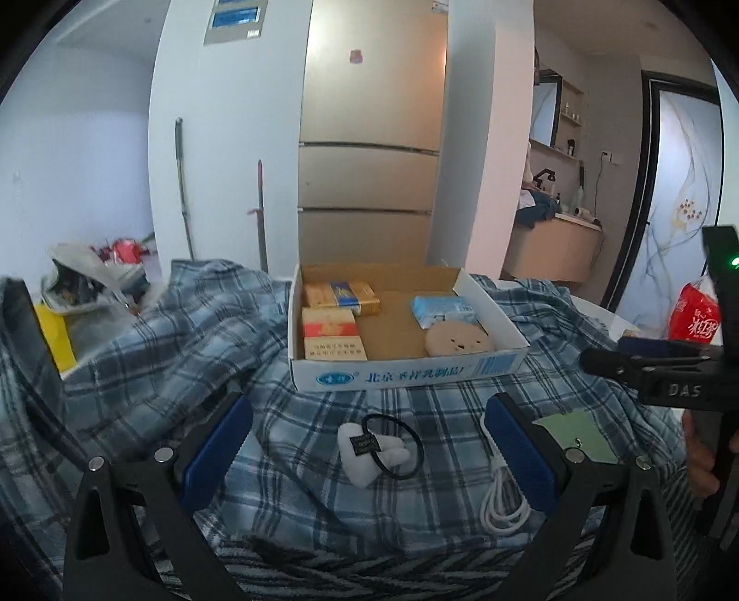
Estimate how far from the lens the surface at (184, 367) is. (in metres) I'd estimate 0.215 m.
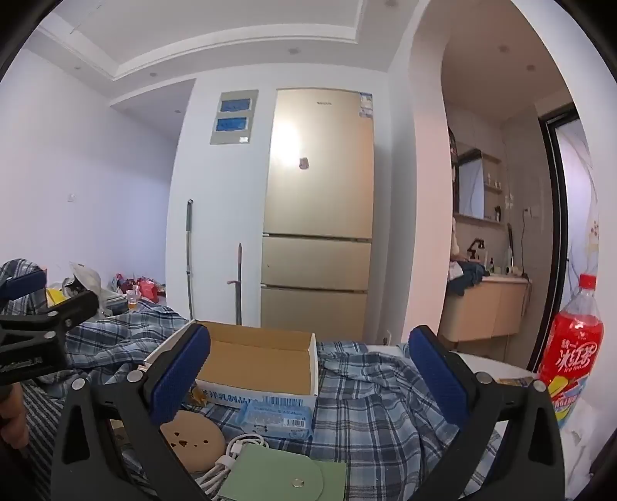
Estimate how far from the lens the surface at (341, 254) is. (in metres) I'd estimate 1.094 m.
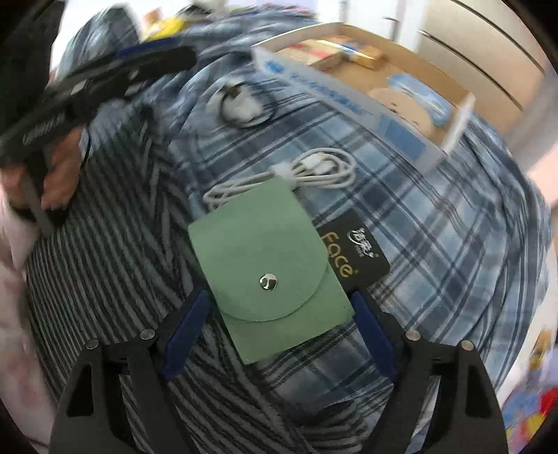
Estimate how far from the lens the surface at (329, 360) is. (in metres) I'd estimate 0.118 m.
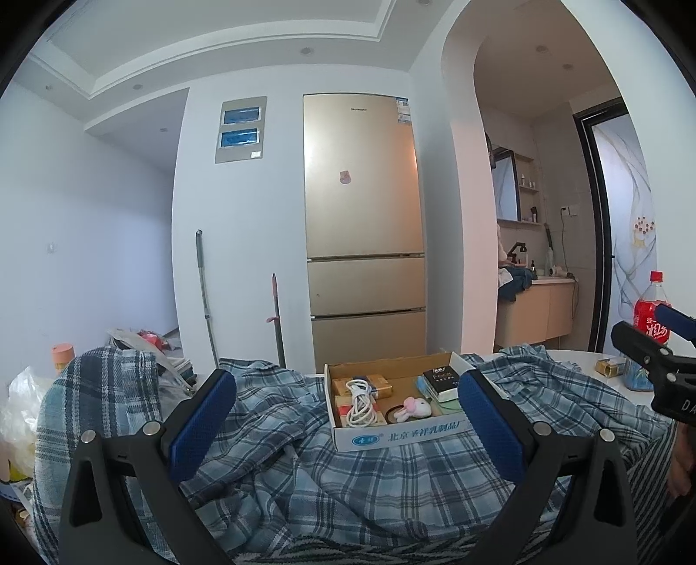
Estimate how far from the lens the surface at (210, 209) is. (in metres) I'd estimate 1.471 m.
